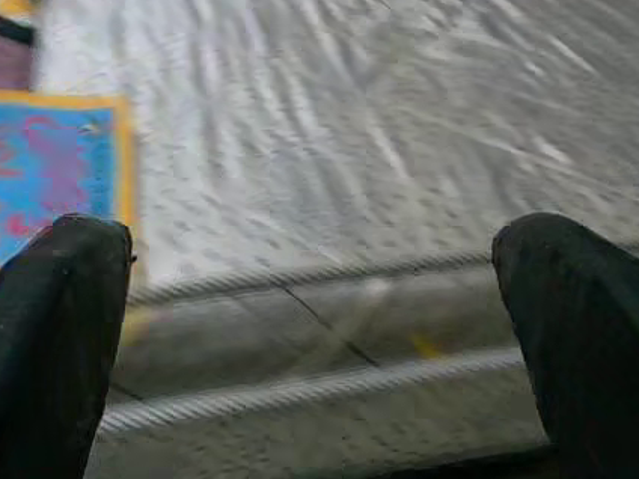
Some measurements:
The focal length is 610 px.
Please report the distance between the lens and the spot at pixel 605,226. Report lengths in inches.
18 inches.
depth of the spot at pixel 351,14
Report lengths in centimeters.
68 centimeters.
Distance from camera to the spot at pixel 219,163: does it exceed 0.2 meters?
Yes.
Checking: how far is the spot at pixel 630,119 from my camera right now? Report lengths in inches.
23 inches.
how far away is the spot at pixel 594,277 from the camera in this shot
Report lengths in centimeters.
8 centimeters.
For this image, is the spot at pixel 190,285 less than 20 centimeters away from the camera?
No.
